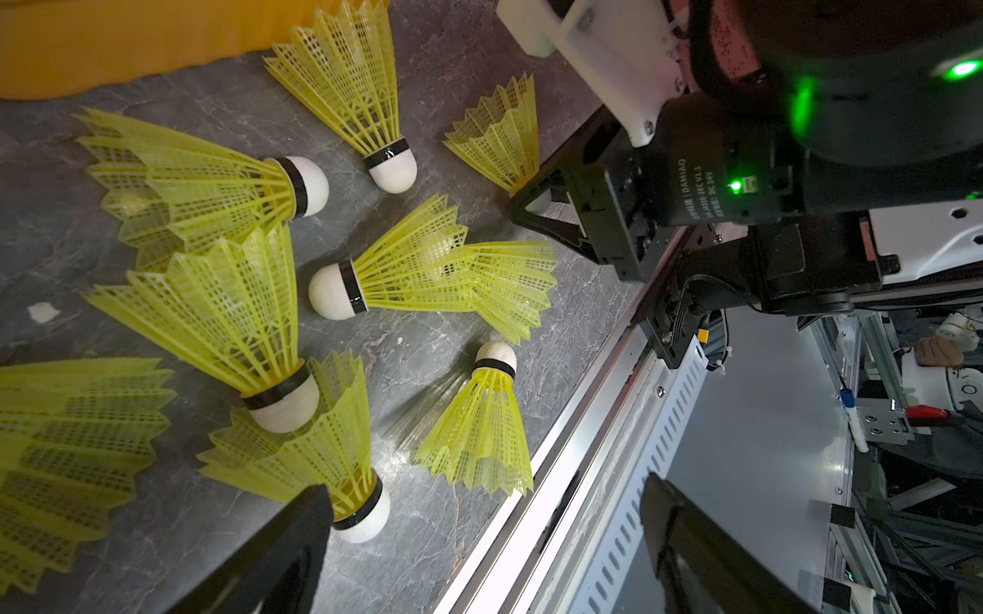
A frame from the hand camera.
Along where the gripper points, the separation between its tips and the shuttlecock at (x=192, y=193) is 5.8cm.
In this image, the shuttlecock at (x=192, y=193) sits on the gripper's left.
In the wrist camera image, the vertical offset of the shuttlecock at (x=192, y=193) from the gripper's pointing line is 6.7cm up.
